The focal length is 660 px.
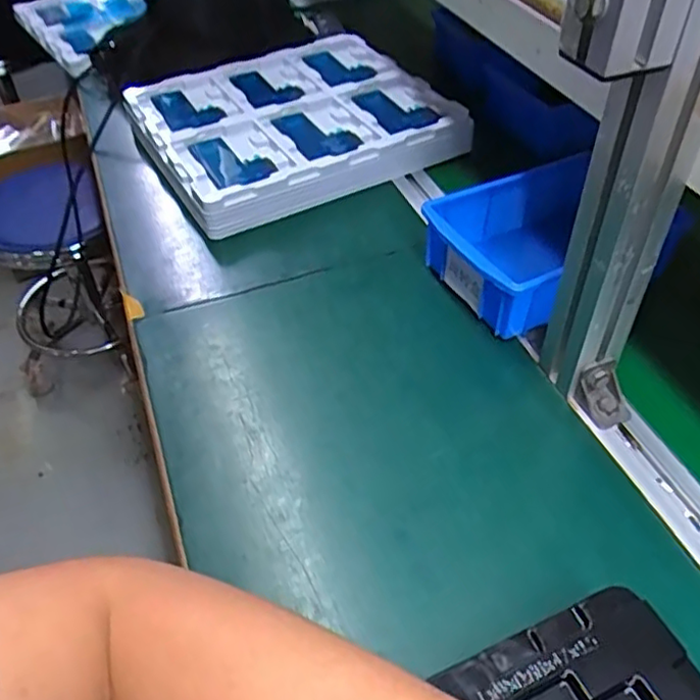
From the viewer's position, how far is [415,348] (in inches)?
21.25

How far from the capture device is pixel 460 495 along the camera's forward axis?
448 mm

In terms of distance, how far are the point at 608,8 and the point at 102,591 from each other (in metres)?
0.35

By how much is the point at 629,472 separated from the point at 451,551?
0.14 meters

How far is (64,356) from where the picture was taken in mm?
1405

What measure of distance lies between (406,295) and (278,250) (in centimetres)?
14.1

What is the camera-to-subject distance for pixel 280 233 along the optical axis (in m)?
0.66

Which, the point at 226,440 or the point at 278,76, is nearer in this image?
the point at 226,440

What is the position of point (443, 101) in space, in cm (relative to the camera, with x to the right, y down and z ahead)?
(10.5, -27.9, 73.9)

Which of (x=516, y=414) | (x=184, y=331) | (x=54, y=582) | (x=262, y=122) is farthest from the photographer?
(x=262, y=122)

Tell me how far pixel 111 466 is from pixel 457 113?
100.4cm

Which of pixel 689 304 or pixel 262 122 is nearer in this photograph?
pixel 689 304

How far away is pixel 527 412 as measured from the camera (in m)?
0.50

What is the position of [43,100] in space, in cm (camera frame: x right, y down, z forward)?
(-73.9, -60.1, 158.7)

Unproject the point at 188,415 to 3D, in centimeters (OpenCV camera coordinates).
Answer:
(-12.3, 5.0, 50.0)

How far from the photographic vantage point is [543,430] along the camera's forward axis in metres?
0.49

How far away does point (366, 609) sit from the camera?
15.72 inches

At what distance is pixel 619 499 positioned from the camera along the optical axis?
0.45 m

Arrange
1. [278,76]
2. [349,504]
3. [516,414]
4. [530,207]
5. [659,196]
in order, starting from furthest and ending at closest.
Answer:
1. [278,76]
2. [530,207]
3. [516,414]
4. [349,504]
5. [659,196]

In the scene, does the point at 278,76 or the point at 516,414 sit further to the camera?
the point at 278,76

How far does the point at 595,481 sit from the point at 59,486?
120.9 cm

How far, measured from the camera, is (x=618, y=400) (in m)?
0.49

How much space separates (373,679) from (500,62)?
641 mm
